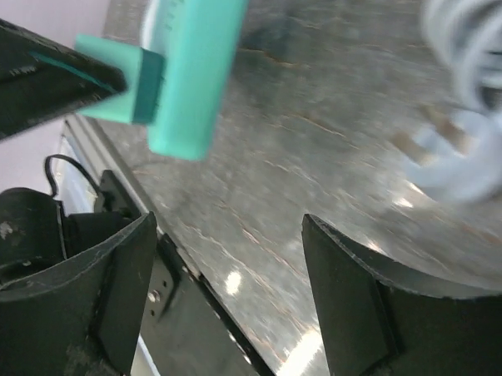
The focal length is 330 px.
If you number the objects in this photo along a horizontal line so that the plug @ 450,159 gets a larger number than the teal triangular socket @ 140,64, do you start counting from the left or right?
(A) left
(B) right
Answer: A
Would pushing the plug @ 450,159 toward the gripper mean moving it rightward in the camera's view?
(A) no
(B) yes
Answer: A
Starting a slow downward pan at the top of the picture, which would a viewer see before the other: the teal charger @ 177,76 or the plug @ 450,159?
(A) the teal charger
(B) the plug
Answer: A
